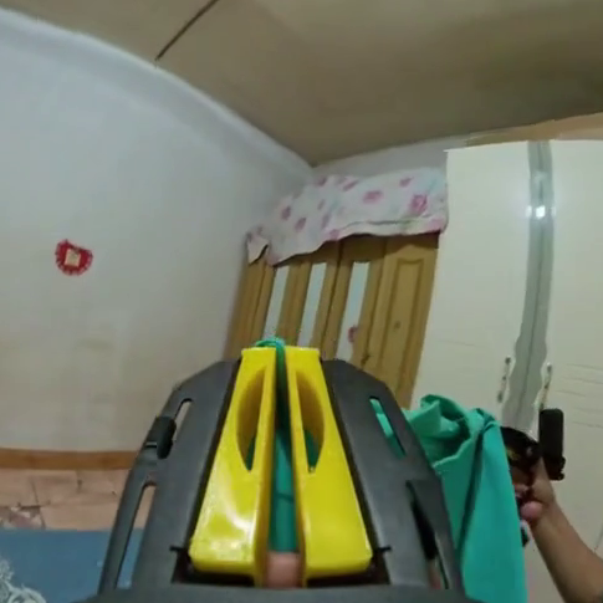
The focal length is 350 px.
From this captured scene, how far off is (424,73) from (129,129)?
2.49 metres

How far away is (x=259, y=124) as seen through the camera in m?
3.57

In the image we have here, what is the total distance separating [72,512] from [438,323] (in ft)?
9.22

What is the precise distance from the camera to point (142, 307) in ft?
9.69

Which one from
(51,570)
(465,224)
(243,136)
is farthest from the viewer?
(243,136)

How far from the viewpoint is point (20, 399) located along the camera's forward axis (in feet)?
7.21

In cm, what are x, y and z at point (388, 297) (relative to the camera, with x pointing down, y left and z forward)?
(-3.9, -63.9, 254.6)

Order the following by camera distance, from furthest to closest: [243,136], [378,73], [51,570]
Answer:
[243,136]
[378,73]
[51,570]

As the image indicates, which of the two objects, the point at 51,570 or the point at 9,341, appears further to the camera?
the point at 9,341

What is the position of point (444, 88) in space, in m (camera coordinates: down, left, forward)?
(-1.818, -1.194, 2.567)

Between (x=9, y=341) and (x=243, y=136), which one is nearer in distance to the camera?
(x=9, y=341)

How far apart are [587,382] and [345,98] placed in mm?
2933

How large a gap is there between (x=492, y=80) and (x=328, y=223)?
183.3 cm

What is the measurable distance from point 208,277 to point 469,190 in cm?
243.8

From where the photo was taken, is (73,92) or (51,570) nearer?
(51,570)

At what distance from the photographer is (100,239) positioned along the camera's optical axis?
103.78 inches

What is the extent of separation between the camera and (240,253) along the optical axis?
364.5 cm

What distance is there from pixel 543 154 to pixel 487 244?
73.4 cm

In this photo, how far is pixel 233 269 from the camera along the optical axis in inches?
141.71

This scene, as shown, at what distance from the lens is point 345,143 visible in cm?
365.4

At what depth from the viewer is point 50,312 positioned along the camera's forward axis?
237.8cm

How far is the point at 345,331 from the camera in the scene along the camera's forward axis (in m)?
2.77

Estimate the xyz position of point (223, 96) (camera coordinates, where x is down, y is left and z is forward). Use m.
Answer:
(-2.062, 0.738, 3.160)
